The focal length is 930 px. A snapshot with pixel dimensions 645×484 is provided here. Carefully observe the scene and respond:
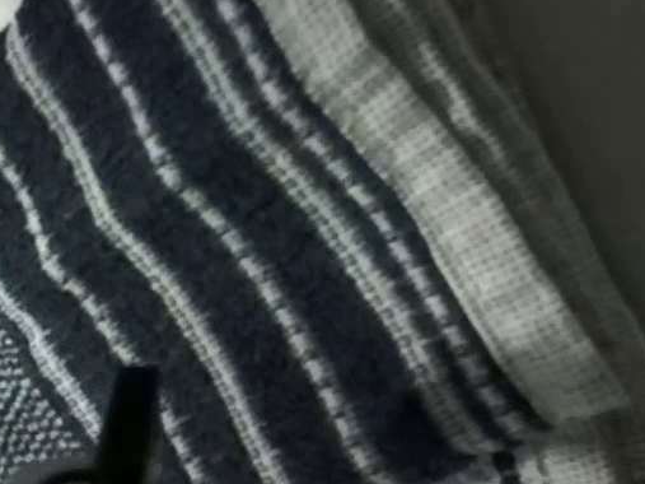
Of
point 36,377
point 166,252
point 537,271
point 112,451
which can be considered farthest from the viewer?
point 36,377

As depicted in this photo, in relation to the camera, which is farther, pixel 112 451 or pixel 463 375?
pixel 463 375

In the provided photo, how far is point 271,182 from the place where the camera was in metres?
0.17

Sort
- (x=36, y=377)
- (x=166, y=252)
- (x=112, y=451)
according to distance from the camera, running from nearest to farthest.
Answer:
(x=112, y=451) < (x=166, y=252) < (x=36, y=377)

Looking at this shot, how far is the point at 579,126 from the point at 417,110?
0.142 feet

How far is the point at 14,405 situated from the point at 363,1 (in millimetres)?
122

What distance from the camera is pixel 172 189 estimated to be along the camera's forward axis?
180 millimetres

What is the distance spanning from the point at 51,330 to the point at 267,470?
0.06 meters

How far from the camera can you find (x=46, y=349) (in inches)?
8.03

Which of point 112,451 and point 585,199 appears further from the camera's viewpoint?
point 585,199

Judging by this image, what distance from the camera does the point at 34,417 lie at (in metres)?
0.21

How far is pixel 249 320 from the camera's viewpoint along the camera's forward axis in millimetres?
180

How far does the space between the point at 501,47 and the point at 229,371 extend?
8.1cm

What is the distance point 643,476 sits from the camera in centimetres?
16.8

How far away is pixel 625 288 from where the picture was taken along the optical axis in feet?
0.61

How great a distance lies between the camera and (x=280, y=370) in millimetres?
179

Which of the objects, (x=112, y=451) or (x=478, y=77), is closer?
(x=112, y=451)

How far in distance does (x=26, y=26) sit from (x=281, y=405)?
95 millimetres

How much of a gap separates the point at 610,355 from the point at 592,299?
10 millimetres

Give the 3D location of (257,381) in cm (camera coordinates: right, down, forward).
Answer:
(-1.3, 2.7, 18.1)

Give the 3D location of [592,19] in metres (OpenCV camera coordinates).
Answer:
(0.049, -0.041, 0.179)

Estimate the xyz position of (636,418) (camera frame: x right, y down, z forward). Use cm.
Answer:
(5.4, 3.1, 16.6)

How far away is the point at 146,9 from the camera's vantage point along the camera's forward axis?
0.578ft
